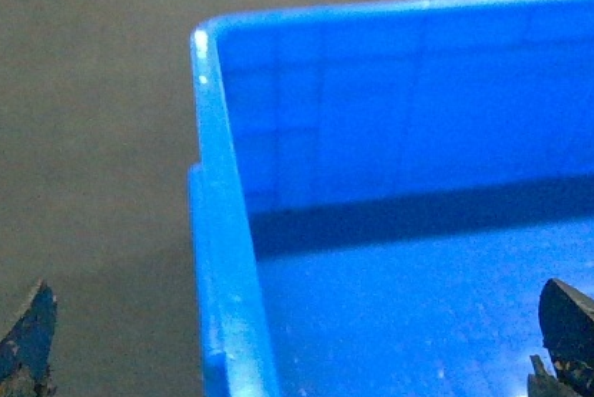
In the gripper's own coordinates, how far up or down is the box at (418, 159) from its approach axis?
Down by 13.8 cm.
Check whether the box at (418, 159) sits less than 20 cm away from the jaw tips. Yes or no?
No.
